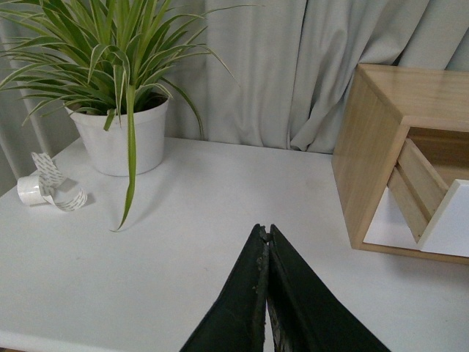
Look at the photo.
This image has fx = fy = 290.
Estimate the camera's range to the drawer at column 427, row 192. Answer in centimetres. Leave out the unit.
27.1
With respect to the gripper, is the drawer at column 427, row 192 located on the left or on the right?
right
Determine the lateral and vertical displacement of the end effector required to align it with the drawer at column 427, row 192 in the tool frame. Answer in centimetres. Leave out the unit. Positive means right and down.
[17.1, 7.9]
